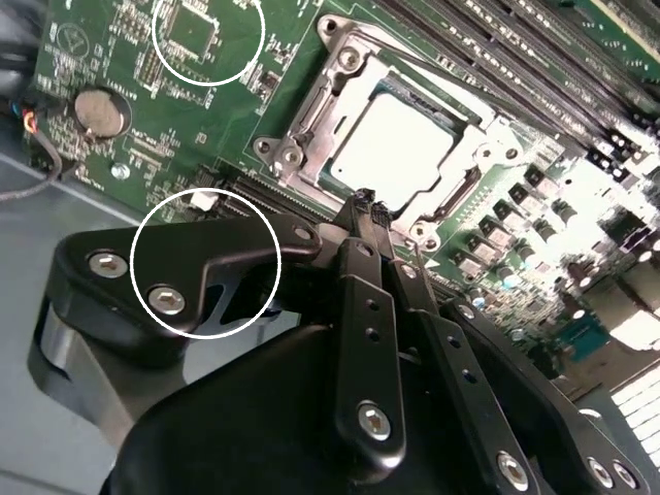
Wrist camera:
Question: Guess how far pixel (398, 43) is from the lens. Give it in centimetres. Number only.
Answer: 15.6

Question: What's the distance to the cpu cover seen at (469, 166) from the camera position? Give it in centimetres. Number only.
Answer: 18.1

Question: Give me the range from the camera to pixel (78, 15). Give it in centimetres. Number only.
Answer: 15.6

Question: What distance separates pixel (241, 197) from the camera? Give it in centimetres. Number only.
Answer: 19.0

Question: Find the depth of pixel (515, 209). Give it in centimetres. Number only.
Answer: 19.1

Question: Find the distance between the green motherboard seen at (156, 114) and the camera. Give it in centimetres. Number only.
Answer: 17.6

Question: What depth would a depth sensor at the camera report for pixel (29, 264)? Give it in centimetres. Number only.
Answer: 15.3

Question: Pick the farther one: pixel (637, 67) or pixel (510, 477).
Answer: pixel (637, 67)

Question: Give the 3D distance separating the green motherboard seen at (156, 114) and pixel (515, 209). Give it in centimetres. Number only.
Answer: 16.8

